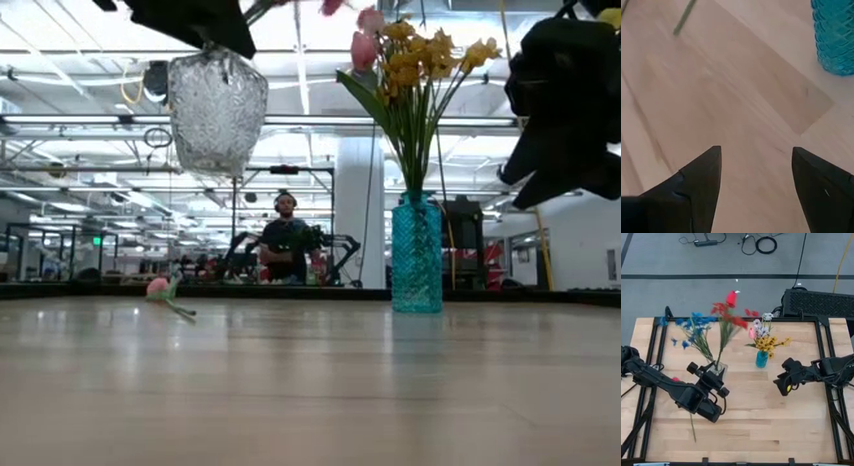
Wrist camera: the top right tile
Break down the path from the hand to the turquoise vase at (x=851, y=33) into its three gripper-frame parts. Give it in inches. Return JSON. Positive means right and up and forward. -> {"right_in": 2.9, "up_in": 2.4, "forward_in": 2.8}
